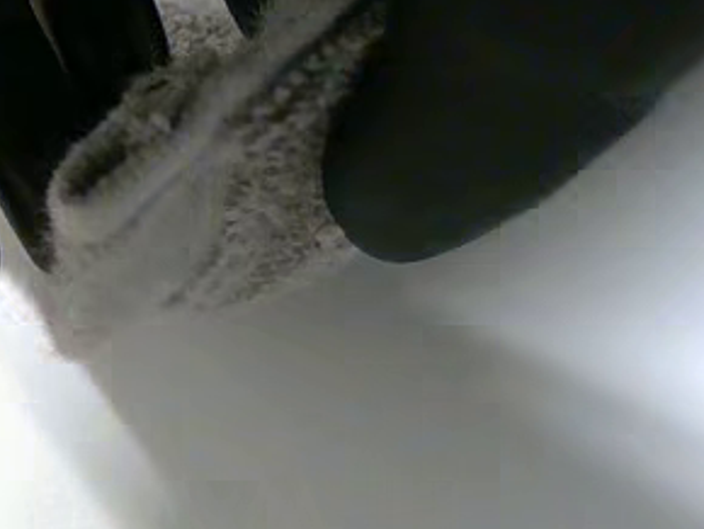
Comparing the spot at (671, 188) and the spot at (671, 479), the smaller distance from the camera belongs to the spot at (671, 479).
Comparing the spot at (600, 382) and the spot at (10, 522), the smaller distance from the camera belongs to the spot at (600, 382).
Comparing the spot at (180, 457) and the spot at (627, 447), the smaller distance from the camera belongs to the spot at (627, 447).
From where the picture was taken, the spot at (651, 205) is about 20.8cm away.
The segment joining the spot at (671, 188) and the spot at (671, 479) has a length of 6.3cm.
The Euclidean distance from the spot at (627, 447) to the spot at (651, 205) measures 5.4cm.
